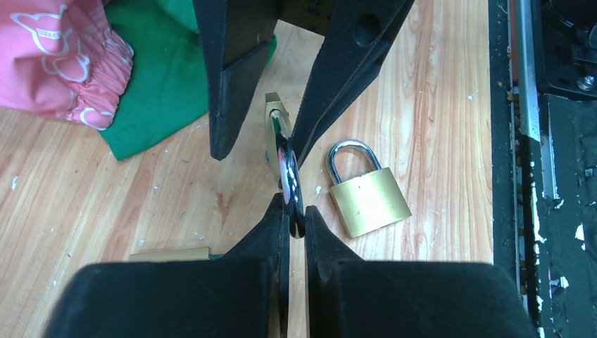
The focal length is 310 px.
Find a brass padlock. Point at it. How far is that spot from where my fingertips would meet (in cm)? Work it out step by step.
Where the fingertips would meet: pixel (302, 210), depth ≈ 14.9 cm
Brass padlock: pixel (367, 196), depth ≈ 21.1 cm
Forward = object depth - fingertip depth = 21.1 - 14.9 = 6.2 cm
Right of the fingertips ≈ 4.5 cm
Down from the fingertips ≈ -0.1 cm
Straight-line distance = √(forward² + right² + down²) = √(6.2² + 4.5² + (-0.1)²) = 7.7 cm
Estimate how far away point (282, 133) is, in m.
0.130
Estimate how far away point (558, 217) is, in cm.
23.3
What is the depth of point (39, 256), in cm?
19.0
